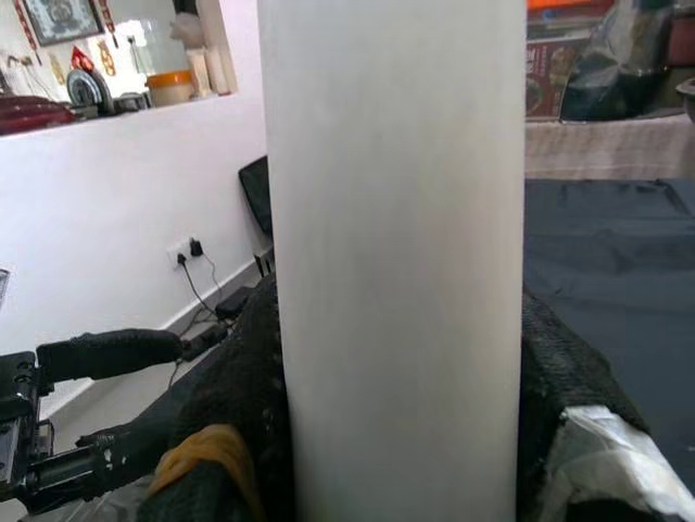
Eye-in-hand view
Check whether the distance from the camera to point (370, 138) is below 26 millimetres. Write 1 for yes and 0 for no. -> 0
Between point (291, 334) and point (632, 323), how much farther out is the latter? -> The gap is 295 millimetres.
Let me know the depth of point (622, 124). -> Looks like 969 millimetres.
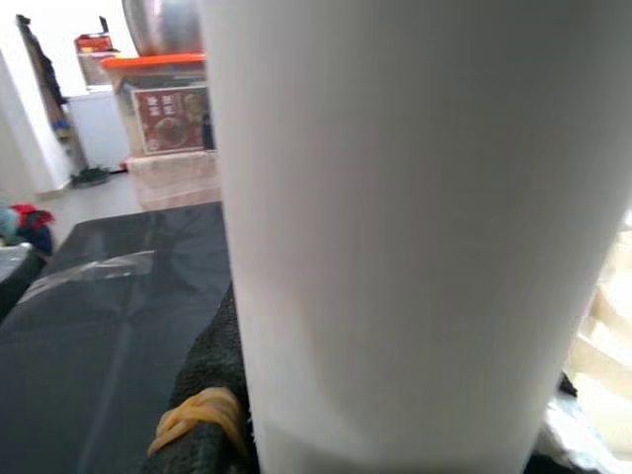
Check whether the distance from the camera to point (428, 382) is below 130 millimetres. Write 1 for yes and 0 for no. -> 1
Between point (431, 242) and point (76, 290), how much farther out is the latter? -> The gap is 485 millimetres.
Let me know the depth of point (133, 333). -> Looks like 448 millimetres.
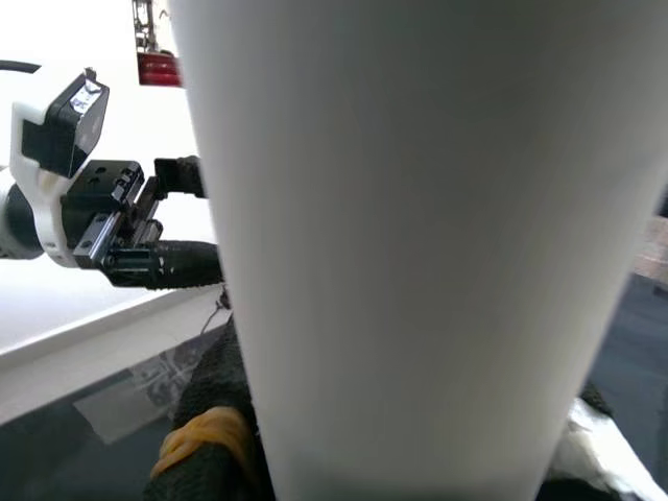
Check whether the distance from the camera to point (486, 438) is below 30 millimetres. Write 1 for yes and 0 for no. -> 0
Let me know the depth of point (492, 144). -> Looks like 42 millimetres.
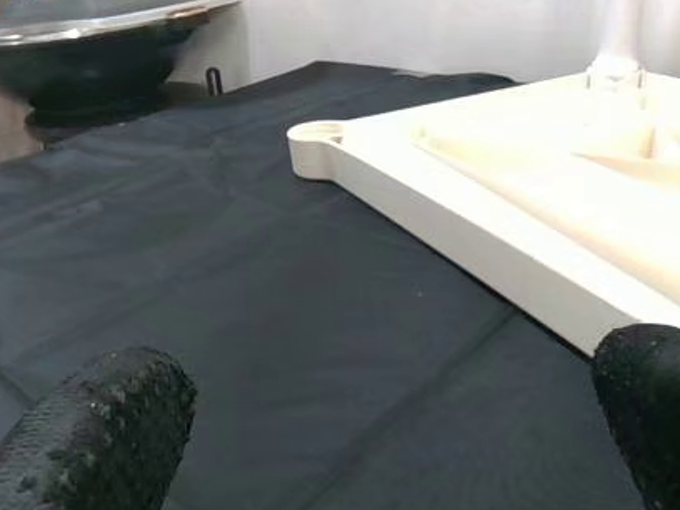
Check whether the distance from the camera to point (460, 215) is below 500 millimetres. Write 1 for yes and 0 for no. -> 1
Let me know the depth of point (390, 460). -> Looks like 265 millimetres.
